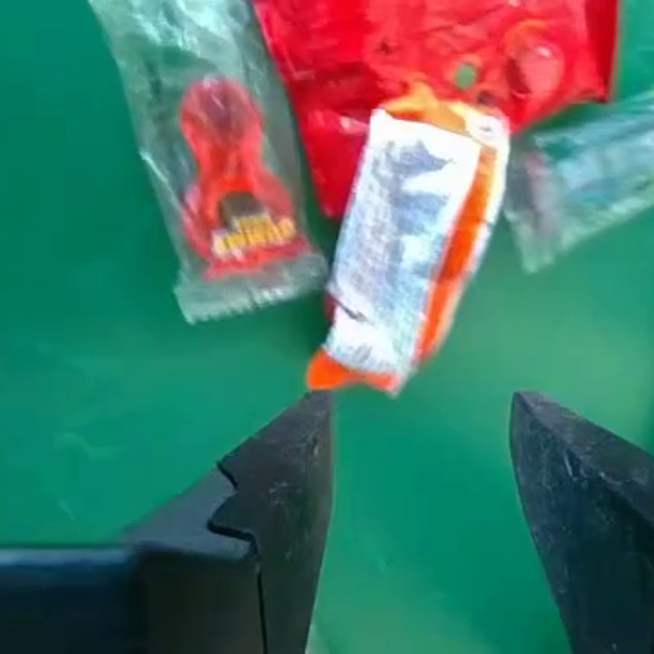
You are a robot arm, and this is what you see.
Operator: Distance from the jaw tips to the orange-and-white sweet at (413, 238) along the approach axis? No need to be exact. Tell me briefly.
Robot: Still 5 cm.
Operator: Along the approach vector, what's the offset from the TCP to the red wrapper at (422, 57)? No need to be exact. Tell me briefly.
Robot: Approximately 6 cm.
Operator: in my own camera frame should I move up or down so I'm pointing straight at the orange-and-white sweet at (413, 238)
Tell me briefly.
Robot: Go up.
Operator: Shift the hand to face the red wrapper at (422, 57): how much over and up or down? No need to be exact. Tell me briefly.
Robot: Translate 0 cm left and 7 cm up.
